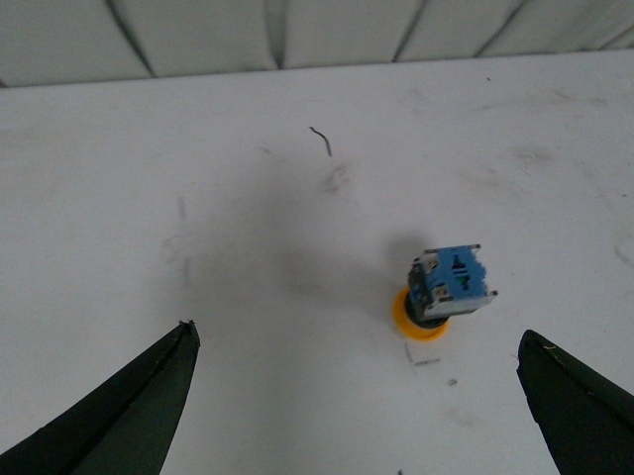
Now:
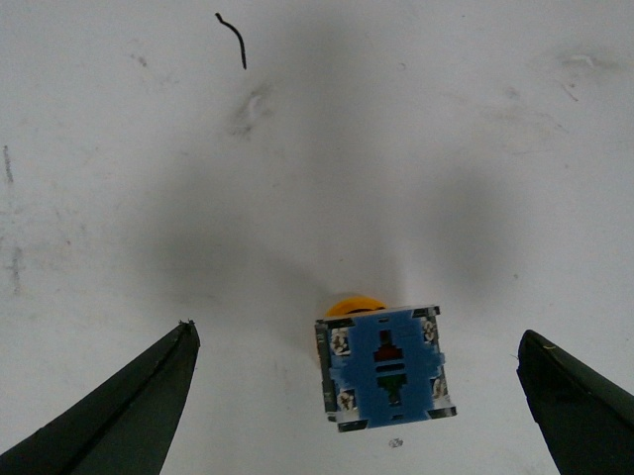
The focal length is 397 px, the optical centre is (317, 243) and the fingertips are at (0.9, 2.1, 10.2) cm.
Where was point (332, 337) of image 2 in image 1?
[426, 261]
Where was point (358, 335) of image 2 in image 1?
[442, 257]
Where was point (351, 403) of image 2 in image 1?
[442, 291]
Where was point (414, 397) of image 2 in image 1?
[474, 285]
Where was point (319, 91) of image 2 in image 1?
[377, 169]
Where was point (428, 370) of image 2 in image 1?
[480, 274]
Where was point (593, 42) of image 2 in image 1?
[534, 145]
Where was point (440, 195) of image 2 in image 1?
[458, 226]
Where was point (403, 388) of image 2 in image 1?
[468, 281]
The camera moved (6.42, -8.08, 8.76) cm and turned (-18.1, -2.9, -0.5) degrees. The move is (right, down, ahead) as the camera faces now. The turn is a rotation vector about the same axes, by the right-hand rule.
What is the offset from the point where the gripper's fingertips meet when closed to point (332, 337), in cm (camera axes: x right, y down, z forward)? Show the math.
In image 1: (426, 261)
Lens distortion: small
With the camera's turn undone = (426, 261) rotated by (18.1, 2.9, 0.5) degrees = (453, 133)
Parallax in y = 133 - 337 = -204 px
Pixels from centre = 133 - 243 = -110 px
Depth = (focal length * move down - pixels from centre * move ahead) / parallax = (397 * (-8.08) - (-110) * 8.76) / (-204) = (-3207.76 - (-963.6)) / (-204) = -2244.16 / (-204) = 11.0 cm
Right of the camera = (x - centre x) * depth / focal length = (332 - 317) * 11.0 / 397 = 0.4 cm
Down from the camera = (y - centre y) * depth / focal length = (337 - 243) * 11.0 / 397 = 2.6 cm
From the fingertips = (right, down, depth) - fingertips = (0.4, 2.6, 11.0) - (0.9, 2.1, 10.2) = (-0.5, 0.5, 0.8) cm
Is that point where the fingertips would close? yes
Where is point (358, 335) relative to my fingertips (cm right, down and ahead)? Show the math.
In image 1: (442, 257)
Lens distortion: small
With the camera's turn undone = (442, 257) rotated by (18.1, 2.9, 0.5) degrees = (471, 129)
Parallax in y = 129 - 335 = -206 px
Pixels from centre = 129 - 243 = -114 px
Depth = (focal length * move down - pixels from centre * move ahead) / parallax = (397 * (-8.08) - (-114) * 8.76) / (-206) = (-3207.76 - (-998.64)) / (-206) = -2209.12 / (-206) = 10.7 cm
Right of the camera = (x - centre x) * depth / focal length = (358 - 317) * 10.7 / 397 = 1.1 cm
Down from the camera = (y - centre y) * depth / focal length = (335 - 243) * 10.7 / 397 = 2.5 cm
From the fingertips = (right, down, depth) - fingertips = (1.1, 2.5, 10.7) - (0.9, 2.1, 10.2) = (0.2, 0.4, 0.5) cm
Is that point where the fingertips would close? yes
